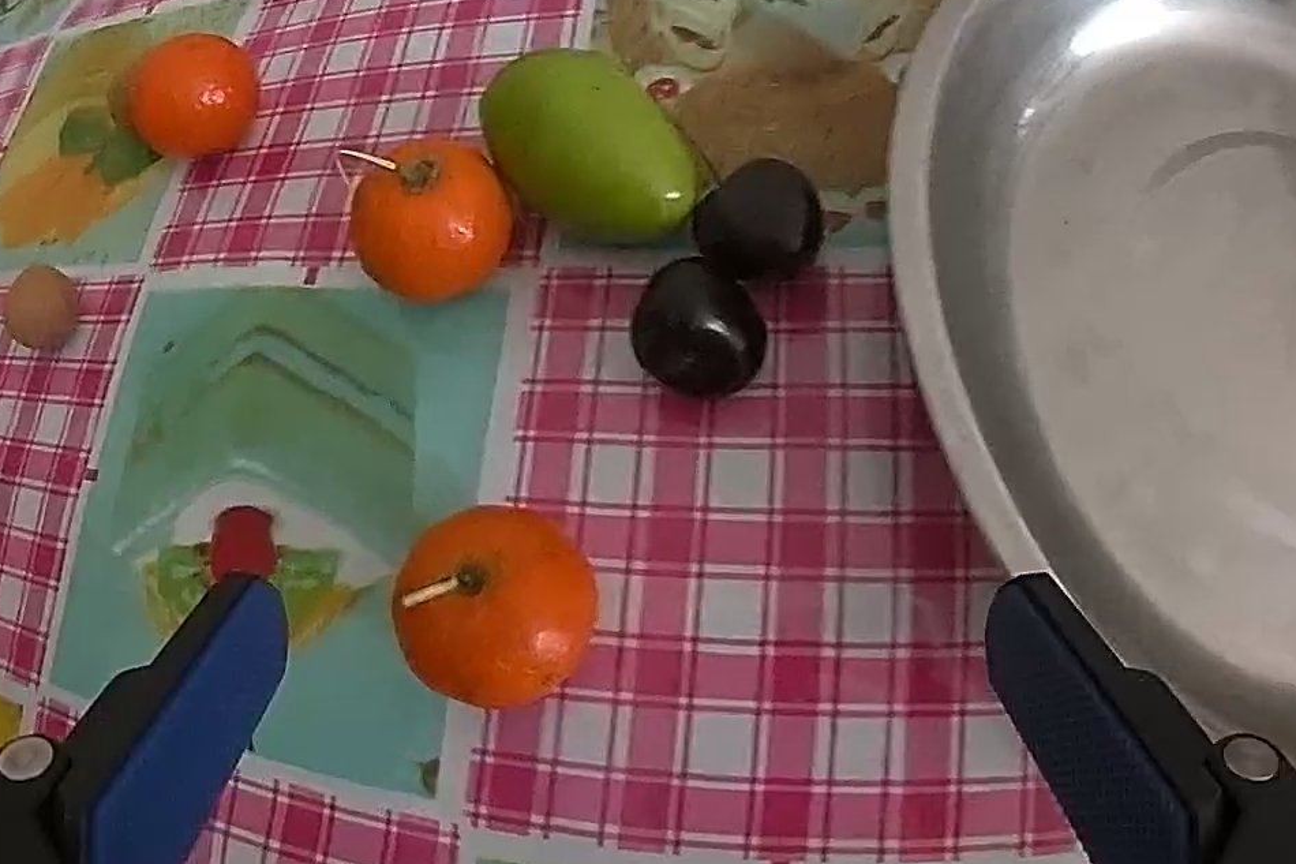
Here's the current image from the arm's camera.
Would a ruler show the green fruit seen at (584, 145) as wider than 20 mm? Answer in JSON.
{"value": true}
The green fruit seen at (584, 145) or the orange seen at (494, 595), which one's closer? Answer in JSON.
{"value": "orange"}
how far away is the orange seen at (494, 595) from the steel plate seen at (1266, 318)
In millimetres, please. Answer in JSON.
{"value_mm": 184}
